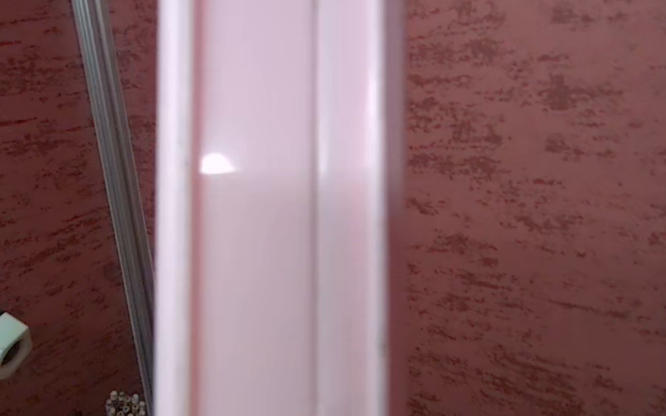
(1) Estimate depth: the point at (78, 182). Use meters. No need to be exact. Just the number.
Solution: 0.69
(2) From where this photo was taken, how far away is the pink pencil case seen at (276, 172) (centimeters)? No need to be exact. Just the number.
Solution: 6
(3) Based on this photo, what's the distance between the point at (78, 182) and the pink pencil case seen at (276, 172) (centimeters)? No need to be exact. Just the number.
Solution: 73
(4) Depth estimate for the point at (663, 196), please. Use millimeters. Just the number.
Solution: 399
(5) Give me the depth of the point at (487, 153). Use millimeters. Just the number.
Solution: 454
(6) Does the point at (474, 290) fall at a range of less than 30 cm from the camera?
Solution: No
